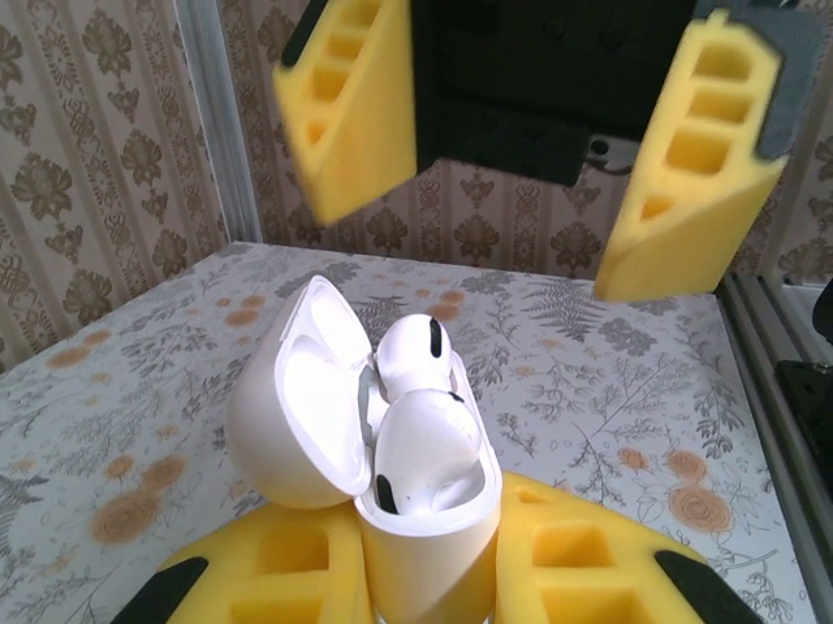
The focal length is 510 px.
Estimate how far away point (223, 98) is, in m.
0.754
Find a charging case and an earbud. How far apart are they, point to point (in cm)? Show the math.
Charging case: at (307, 408), depth ~ 6.7 cm
Earbud: at (430, 441), depth ~ 6.8 cm
Offset across the image ~ 1.7 cm
Depth offset = 6.8 - 6.7 = 0.1 cm
Straight-line distance = sqrt(offset across the image**2 + depth offset**2) = sqrt(1.7**2 + 0.1**2) = 1.7 cm
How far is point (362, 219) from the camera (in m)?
0.793
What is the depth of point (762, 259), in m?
0.634
